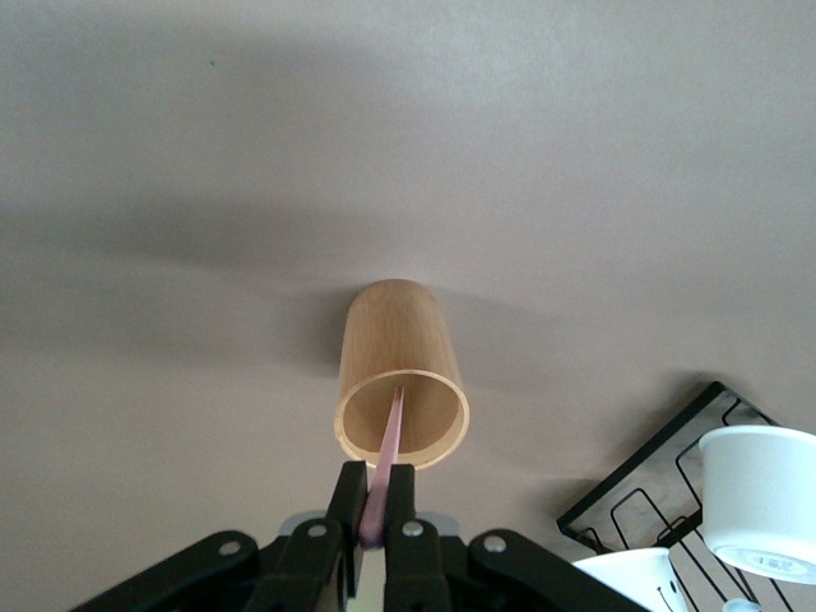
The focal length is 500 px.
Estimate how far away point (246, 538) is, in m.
0.11
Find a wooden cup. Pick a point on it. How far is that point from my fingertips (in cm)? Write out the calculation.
Where the fingertips would meet: pixel (378, 487), depth ≈ 16.4 cm
Wooden cup: pixel (398, 344), depth ≈ 30.3 cm
Forward = object depth - fingertip depth = 30.3 - 16.4 = 13.9 cm
Right of the fingertips ≈ 0.3 cm
Down from the fingertips ≈ -3.7 cm
Total distance = sqrt(forward^2 + right^2 + down^2) = sqrt(13.9^2 + 0.3^2 + (-3.7)^2) = 14.4 cm
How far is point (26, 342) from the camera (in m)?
0.40
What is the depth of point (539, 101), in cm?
33.5
